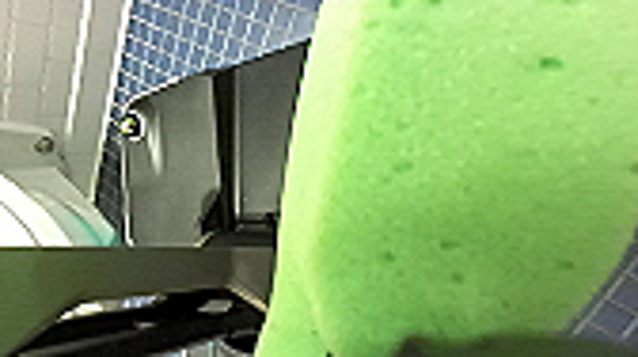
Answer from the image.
Depth estimate for the spot at <180, 165>, please.

about 54.2 centimetres

Taking depth into account, what's the distance between the spot at <225, 199> and the spot at <51, 93>?

about 73.5 centimetres

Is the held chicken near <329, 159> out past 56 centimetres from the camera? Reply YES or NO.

no held chicken in view

